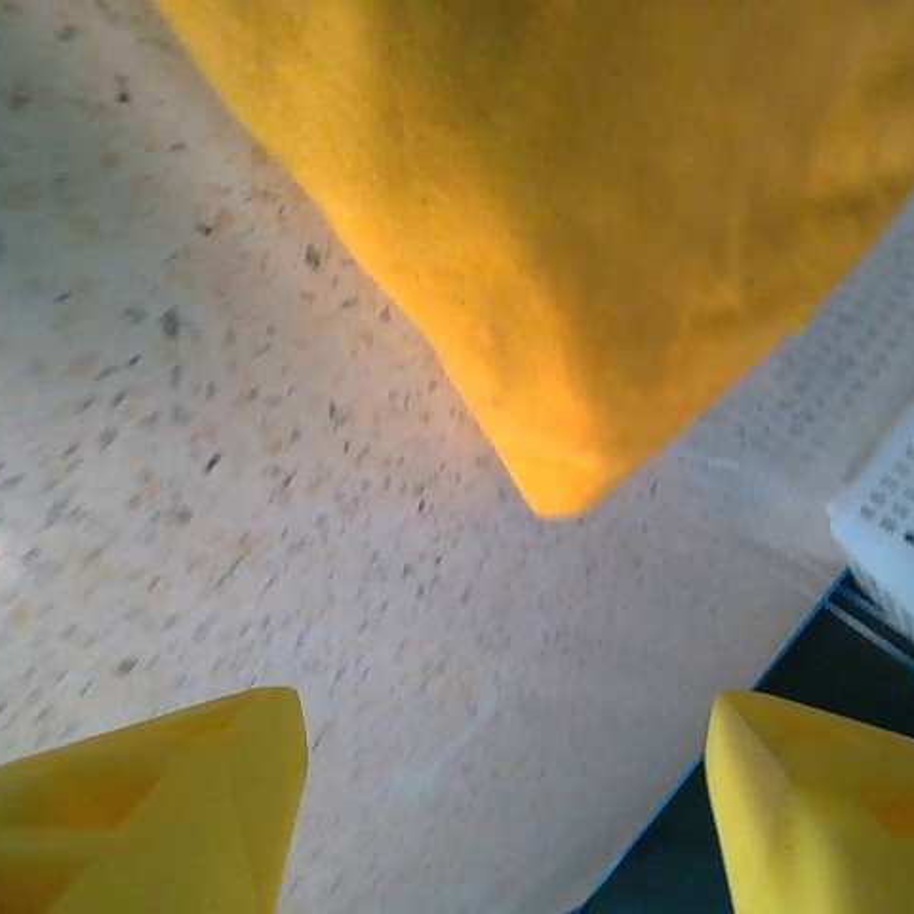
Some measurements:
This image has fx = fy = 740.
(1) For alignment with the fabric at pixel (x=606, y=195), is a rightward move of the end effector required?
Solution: yes
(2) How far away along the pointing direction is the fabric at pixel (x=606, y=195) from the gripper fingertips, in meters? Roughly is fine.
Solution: 0.06 meters
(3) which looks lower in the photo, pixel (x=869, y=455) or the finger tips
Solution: the finger tips
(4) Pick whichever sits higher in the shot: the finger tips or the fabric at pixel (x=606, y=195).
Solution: the fabric at pixel (x=606, y=195)
